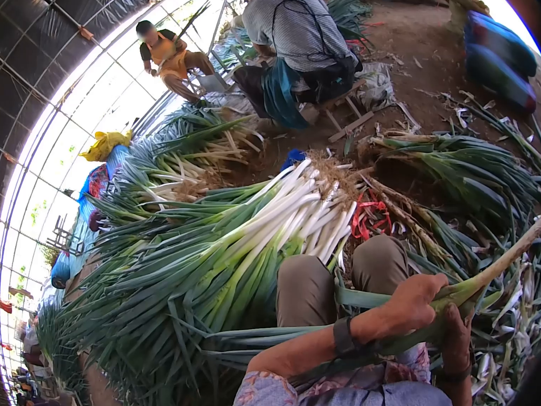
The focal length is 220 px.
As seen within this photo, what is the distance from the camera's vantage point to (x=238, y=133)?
1348mm

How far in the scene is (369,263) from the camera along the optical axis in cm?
37.8

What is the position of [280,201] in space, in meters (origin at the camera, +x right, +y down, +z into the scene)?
(0.032, -0.005, 0.715)

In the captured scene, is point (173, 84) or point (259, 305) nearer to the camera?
point (259, 305)

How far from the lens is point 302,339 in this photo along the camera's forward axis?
281 millimetres

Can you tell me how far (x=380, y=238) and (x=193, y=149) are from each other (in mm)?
1286

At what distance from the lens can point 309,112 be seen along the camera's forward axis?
4.171 ft

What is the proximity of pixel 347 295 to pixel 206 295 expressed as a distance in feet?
1.423

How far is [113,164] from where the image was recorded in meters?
1.849

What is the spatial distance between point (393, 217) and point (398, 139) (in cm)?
33.5

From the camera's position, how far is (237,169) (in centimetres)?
128.6

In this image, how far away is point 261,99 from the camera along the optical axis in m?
1.044

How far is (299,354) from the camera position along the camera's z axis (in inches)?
10.22

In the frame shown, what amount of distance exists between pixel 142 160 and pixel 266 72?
3.439 ft

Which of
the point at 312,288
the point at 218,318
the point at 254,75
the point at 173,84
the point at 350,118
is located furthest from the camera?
the point at 173,84

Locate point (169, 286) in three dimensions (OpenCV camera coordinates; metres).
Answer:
(-0.308, 0.261, 0.588)

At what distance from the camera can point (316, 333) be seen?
274 millimetres

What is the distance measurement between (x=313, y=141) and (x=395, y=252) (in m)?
0.908

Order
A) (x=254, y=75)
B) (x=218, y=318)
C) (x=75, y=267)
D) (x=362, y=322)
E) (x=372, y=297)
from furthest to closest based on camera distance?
(x=75, y=267)
(x=254, y=75)
(x=218, y=318)
(x=372, y=297)
(x=362, y=322)

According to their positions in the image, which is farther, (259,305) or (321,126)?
(321,126)

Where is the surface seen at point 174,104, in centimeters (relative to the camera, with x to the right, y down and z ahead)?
(-117.4, -124.9, 233.2)

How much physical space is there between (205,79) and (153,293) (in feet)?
5.731

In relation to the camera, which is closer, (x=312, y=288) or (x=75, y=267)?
(x=312, y=288)
